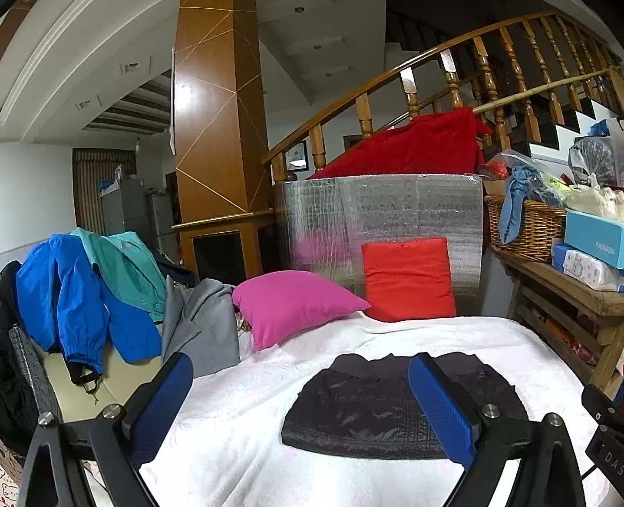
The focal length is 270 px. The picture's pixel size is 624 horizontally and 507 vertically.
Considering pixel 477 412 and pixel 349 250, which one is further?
pixel 349 250

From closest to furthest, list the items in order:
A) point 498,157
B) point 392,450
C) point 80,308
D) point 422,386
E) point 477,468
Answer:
point 477,468 → point 422,386 → point 392,450 → point 80,308 → point 498,157

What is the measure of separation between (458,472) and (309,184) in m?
1.205

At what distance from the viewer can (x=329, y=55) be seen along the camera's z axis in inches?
117.22

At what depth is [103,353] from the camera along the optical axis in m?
0.518

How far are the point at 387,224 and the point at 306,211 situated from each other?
388 mm

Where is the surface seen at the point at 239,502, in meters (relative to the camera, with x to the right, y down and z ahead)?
(-0.124, 0.437, 0.299)

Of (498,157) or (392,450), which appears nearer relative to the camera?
(392,450)

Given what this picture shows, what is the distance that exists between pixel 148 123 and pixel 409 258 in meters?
4.797

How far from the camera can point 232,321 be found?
0.869 m

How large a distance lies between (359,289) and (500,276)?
763 millimetres

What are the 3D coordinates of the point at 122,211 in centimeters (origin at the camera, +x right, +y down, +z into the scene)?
(-303.1, -75.8, 347.1)

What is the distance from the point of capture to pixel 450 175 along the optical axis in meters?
1.064

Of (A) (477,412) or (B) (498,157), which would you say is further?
(B) (498,157)

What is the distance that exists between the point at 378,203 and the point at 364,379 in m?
0.835

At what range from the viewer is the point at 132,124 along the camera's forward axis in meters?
3.416

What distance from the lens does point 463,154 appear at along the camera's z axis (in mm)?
1044

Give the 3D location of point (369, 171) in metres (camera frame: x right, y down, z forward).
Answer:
(0.267, -0.383, 1.179)

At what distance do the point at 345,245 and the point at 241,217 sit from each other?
0.506 metres

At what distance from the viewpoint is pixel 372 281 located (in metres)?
1.137

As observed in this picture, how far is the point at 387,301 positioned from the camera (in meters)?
1.051

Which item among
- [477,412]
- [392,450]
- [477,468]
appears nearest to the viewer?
[477,468]

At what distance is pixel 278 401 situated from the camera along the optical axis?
1.909 feet
